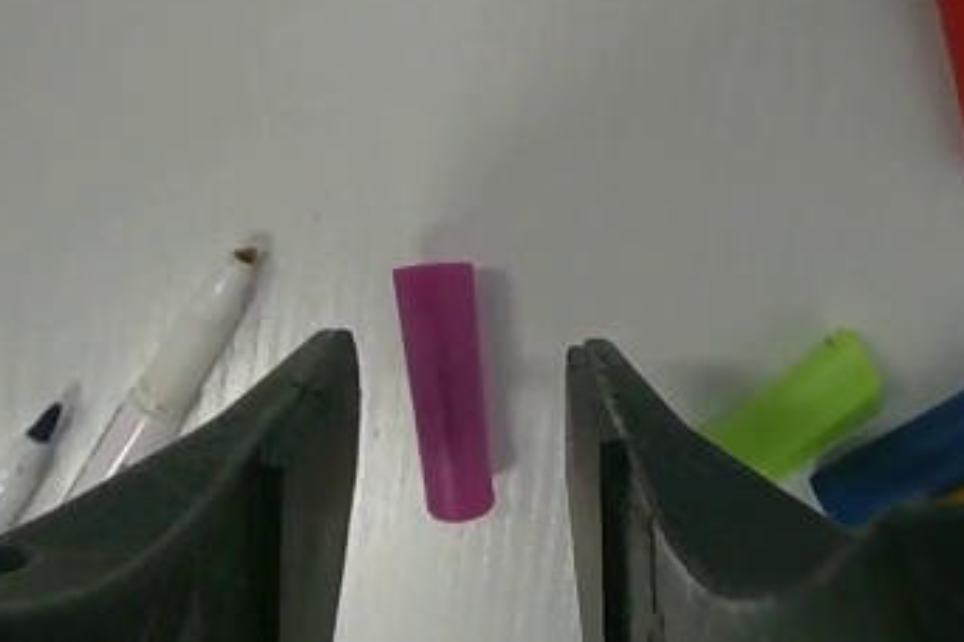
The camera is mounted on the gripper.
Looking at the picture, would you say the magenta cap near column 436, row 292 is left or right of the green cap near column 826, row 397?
left
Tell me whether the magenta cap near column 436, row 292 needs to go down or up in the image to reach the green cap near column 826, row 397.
down
